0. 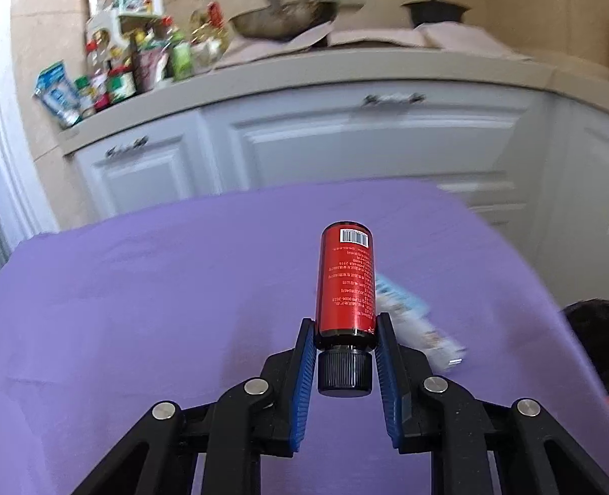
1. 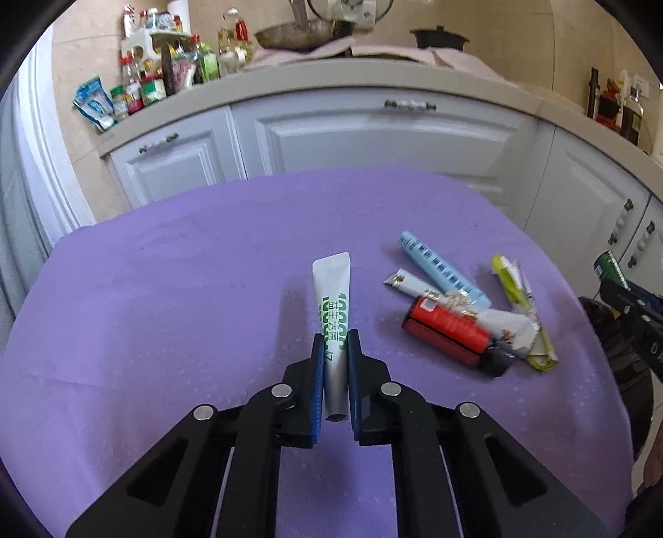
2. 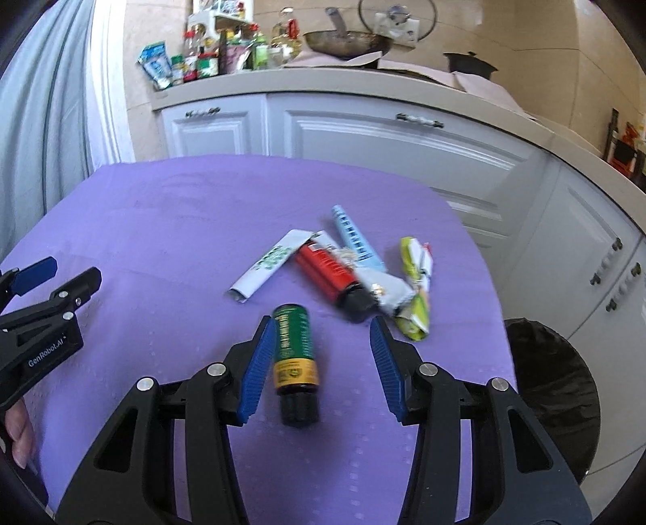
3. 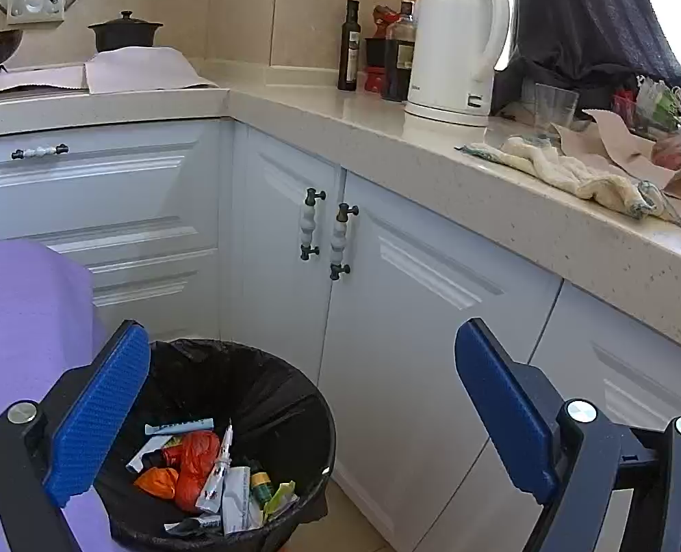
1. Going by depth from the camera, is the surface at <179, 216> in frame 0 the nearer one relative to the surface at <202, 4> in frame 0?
yep
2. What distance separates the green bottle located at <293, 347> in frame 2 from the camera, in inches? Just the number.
5.0
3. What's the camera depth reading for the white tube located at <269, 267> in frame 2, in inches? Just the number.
7.4
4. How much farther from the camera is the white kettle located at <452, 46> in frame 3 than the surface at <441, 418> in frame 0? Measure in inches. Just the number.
20.9
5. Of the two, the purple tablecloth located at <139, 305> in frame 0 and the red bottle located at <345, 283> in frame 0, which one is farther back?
purple tablecloth
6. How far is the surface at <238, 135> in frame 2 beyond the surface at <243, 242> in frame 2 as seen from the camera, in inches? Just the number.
15.2
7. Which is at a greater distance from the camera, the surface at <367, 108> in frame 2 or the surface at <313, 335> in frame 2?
surface at <367, 108> in frame 2
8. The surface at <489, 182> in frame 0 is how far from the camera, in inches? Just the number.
25.6
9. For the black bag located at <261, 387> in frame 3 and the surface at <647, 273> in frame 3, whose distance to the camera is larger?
black bag located at <261, 387> in frame 3
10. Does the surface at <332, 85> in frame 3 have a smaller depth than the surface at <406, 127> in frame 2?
nope
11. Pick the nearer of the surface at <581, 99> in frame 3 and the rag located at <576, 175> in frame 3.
rag located at <576, 175> in frame 3
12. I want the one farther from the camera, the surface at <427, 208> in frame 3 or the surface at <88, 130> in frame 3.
surface at <88, 130> in frame 3
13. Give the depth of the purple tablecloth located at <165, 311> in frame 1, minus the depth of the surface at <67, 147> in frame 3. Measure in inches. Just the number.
-18.8
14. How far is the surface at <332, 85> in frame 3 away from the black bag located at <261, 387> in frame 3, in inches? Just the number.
32.7
